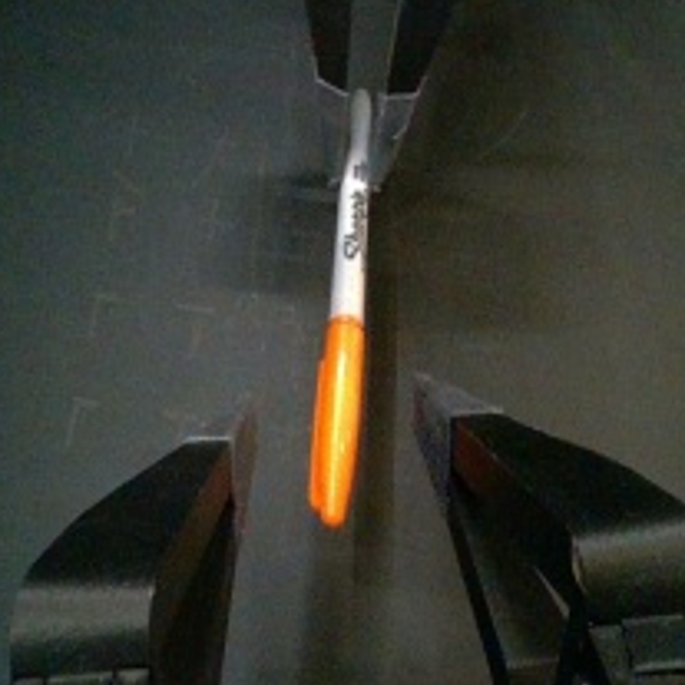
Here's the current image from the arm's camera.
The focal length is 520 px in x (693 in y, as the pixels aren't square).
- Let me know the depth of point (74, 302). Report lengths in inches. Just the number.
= 9.7
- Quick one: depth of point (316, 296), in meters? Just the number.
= 0.254
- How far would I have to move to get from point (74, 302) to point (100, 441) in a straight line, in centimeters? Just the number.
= 5.6
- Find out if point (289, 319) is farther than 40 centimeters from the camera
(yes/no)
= no
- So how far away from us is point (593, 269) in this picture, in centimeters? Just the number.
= 26.9
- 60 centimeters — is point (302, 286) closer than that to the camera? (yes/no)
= yes
